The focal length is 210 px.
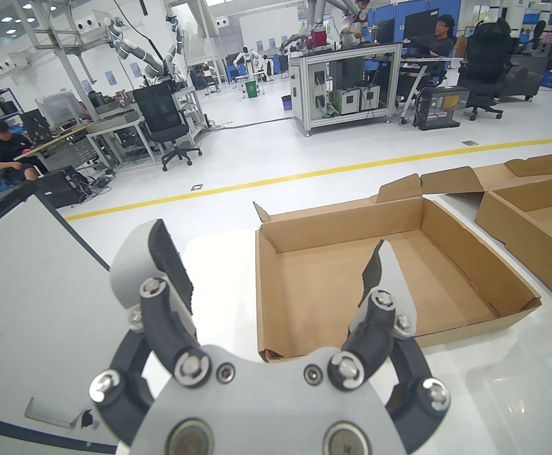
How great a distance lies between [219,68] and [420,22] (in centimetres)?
552.9

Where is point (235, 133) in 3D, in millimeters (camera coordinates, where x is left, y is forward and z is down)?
(580, 3572, -1693)

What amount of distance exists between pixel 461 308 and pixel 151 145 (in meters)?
4.025

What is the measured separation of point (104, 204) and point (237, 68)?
18.975ft

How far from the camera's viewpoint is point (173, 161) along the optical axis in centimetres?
308.6

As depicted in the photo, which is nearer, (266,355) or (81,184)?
(266,355)

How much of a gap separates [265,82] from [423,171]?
5903mm

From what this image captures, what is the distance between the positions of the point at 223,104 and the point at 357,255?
5982mm

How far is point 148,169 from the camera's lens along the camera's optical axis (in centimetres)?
300.5

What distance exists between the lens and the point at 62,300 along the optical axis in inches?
16.06

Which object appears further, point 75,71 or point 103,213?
point 75,71

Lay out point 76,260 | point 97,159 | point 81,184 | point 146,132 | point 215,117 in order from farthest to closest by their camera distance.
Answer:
point 215,117 → point 97,159 → point 146,132 → point 81,184 → point 76,260

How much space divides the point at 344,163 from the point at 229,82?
5.883 metres

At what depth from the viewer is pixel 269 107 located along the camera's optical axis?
4345 millimetres

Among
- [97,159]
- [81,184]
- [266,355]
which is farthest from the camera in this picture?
[97,159]

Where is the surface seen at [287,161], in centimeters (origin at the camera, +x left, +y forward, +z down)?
(-21.6, 239.6, -80.1)

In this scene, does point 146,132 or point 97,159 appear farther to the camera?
point 97,159

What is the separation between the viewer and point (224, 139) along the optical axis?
3.421 meters

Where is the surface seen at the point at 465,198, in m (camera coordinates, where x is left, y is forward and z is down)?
(-0.436, 0.434, -0.070)

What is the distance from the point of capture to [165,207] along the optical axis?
6.859ft

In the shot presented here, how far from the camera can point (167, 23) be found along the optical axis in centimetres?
330.4

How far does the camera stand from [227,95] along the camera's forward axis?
5.699 m

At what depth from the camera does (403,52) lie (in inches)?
93.77
